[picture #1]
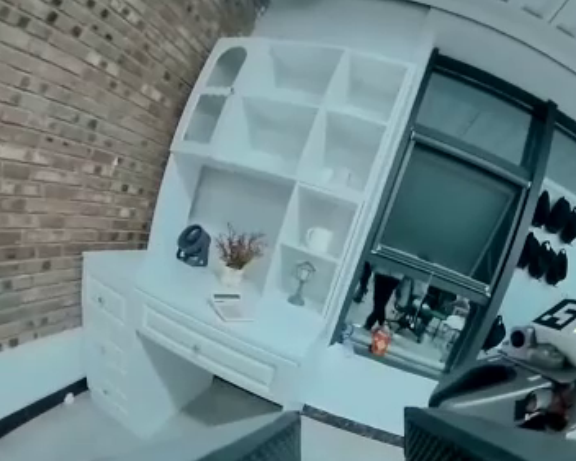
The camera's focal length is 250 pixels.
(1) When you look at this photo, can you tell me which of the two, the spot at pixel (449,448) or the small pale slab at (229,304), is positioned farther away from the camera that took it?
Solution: The small pale slab at (229,304)
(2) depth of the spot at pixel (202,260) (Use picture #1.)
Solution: 1.23 m
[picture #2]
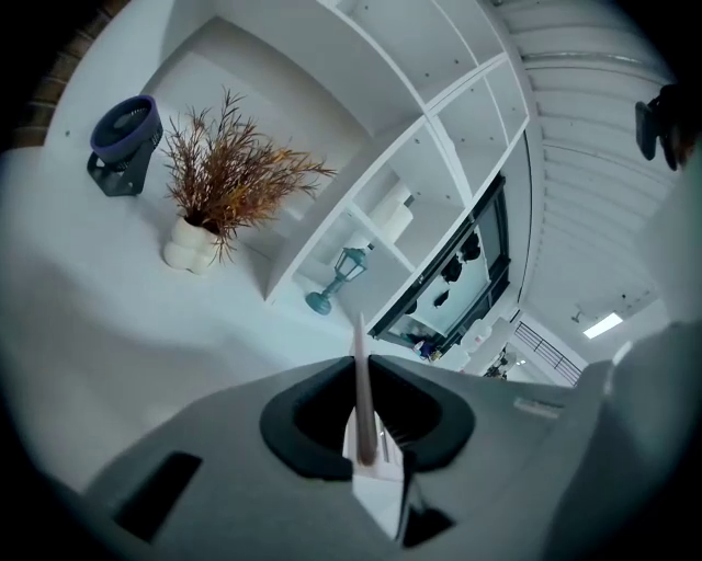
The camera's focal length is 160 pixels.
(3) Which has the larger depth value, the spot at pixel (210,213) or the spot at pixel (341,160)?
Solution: The spot at pixel (341,160)
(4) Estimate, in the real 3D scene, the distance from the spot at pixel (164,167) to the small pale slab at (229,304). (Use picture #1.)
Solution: 0.98 m
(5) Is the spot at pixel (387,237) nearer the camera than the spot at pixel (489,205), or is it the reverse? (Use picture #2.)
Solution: The spot at pixel (387,237)
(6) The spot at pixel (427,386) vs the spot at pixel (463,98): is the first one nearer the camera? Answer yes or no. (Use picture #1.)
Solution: Yes
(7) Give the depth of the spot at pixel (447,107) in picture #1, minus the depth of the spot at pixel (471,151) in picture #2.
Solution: 1.04 m
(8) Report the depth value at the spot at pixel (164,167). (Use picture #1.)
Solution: 1.39 m
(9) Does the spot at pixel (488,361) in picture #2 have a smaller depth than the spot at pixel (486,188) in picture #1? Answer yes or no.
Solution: No
